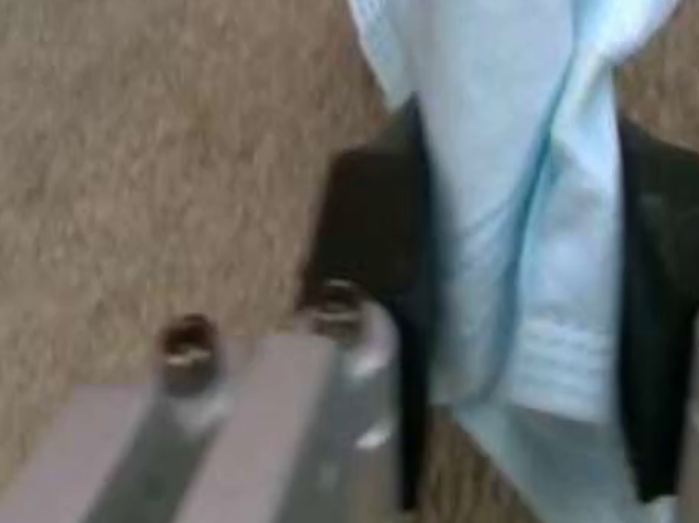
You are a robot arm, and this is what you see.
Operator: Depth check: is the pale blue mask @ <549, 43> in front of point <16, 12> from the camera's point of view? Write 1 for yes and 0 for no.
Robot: 1
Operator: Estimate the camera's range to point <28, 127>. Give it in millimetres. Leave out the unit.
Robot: 200
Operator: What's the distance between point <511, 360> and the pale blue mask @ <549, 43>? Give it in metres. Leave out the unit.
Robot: 0.033
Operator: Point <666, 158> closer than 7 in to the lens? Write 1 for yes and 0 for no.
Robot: 1
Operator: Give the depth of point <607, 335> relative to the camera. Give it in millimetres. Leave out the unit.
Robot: 96
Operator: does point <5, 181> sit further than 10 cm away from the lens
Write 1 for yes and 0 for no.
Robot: 1
